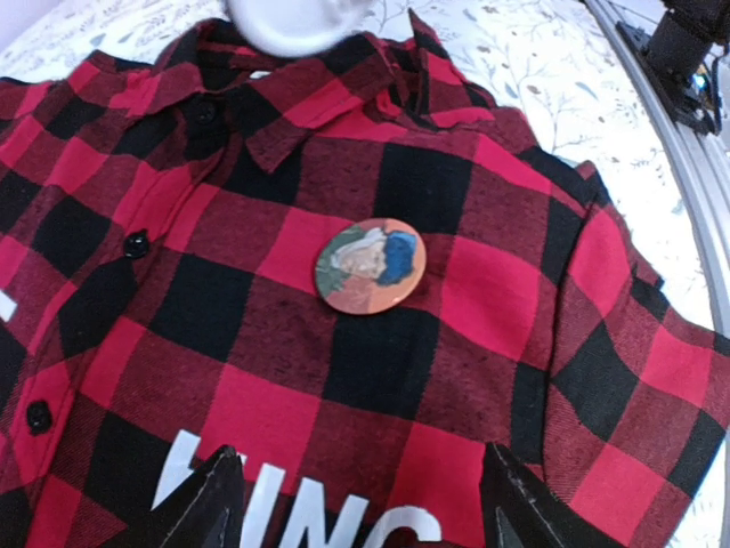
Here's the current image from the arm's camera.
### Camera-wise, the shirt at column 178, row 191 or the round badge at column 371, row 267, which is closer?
The closer one is the round badge.

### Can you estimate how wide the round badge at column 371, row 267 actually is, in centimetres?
4.4 cm or so.

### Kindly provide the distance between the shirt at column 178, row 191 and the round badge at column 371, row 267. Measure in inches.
Best guess: 4.0 in.

